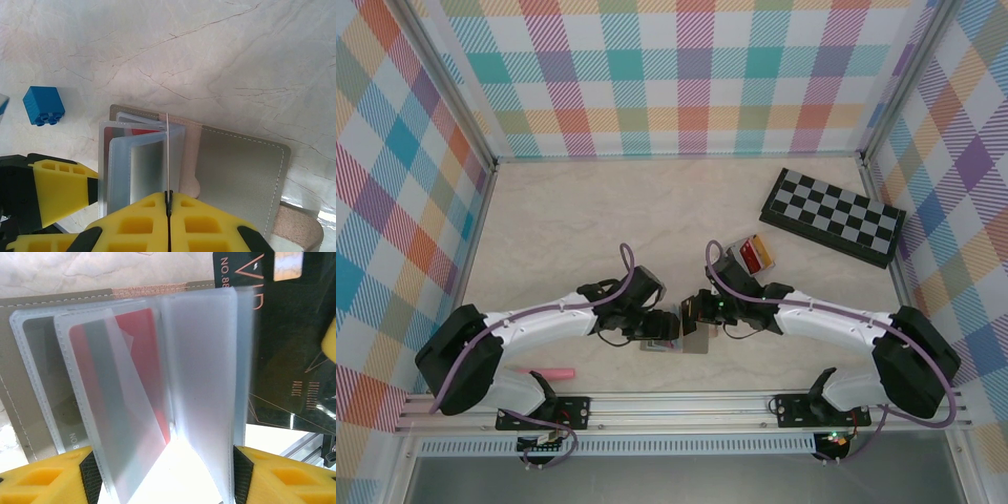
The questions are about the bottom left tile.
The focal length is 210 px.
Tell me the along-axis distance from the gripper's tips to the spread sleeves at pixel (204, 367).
Around 0.017m
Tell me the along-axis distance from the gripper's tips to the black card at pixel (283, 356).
Around 0.016m
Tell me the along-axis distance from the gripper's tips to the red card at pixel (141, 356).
Around 0.032m
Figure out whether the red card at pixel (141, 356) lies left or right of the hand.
Left
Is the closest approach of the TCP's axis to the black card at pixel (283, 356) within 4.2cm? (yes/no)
No
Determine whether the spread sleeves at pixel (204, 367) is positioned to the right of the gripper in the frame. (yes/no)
Yes
